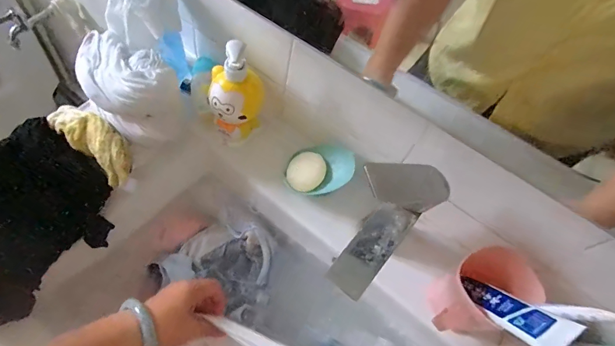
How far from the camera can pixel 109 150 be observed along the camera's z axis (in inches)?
19.78

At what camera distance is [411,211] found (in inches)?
17.85

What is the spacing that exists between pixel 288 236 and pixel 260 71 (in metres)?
0.26

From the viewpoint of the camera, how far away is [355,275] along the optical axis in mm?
413

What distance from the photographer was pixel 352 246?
42.4cm

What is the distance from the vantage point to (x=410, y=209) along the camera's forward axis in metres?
0.45

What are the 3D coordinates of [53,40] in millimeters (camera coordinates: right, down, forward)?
(-811, -424, 1116)

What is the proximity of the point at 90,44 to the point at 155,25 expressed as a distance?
0.11m

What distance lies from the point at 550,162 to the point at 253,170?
0.53m

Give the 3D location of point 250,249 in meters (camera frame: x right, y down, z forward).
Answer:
(-0.089, 0.116, 0.587)

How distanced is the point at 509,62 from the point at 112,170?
0.64m

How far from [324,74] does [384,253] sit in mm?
255

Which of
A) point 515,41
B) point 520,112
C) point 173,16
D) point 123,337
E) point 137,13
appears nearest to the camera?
point 123,337

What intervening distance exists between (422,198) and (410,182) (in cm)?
2.1

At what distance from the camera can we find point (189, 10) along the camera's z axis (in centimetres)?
59.7

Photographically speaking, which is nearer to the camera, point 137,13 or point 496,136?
point 137,13

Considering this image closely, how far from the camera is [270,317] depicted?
1.812 ft

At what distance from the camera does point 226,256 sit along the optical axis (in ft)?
1.89

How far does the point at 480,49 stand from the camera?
68.8 cm

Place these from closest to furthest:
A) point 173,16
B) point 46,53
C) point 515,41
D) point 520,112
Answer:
point 173,16, point 515,41, point 520,112, point 46,53

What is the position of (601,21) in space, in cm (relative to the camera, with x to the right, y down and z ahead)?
(37.1, -19.6, 53.8)

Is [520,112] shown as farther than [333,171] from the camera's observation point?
Yes

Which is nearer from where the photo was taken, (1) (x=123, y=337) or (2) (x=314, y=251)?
(1) (x=123, y=337)
